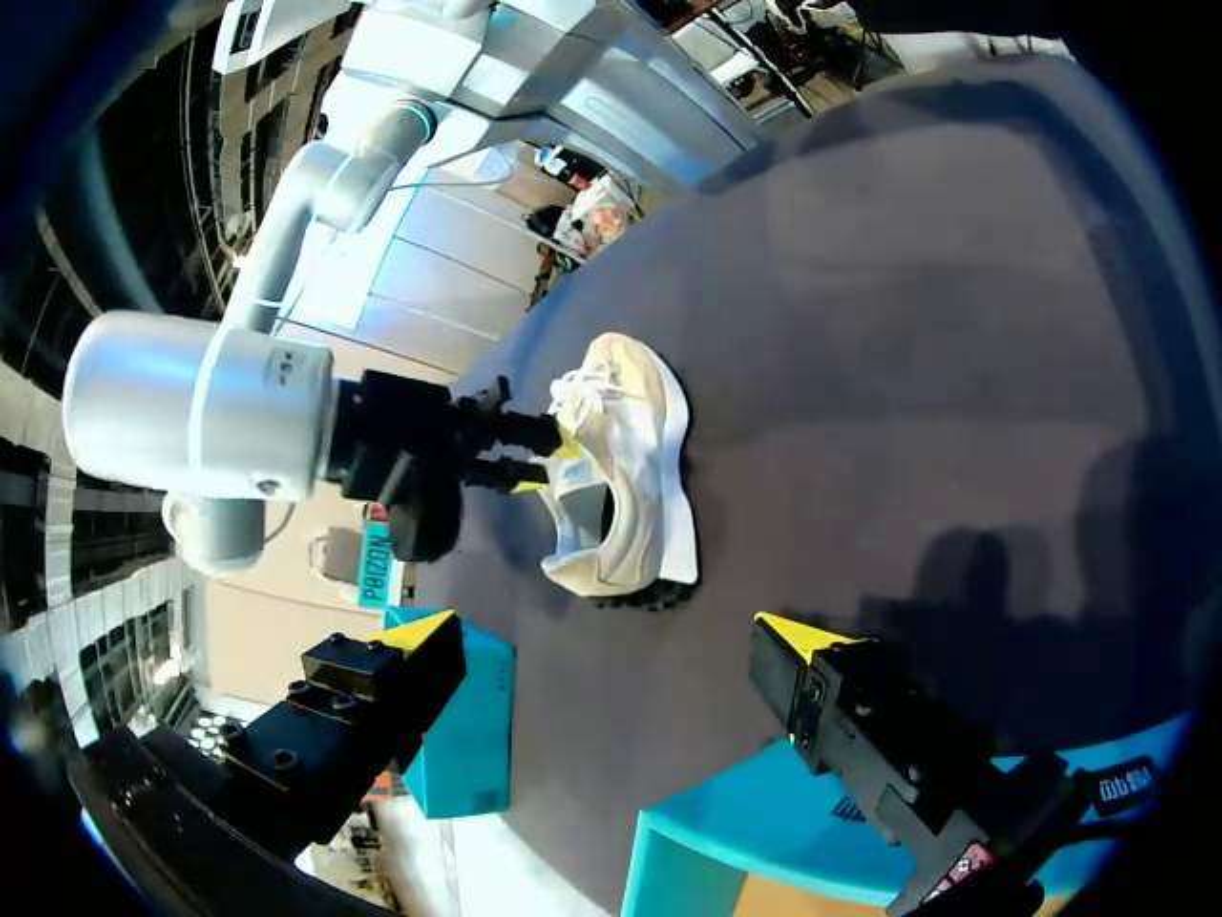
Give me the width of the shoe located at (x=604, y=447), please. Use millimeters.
114 millimeters.
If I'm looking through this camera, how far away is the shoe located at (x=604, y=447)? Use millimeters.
317 millimeters.
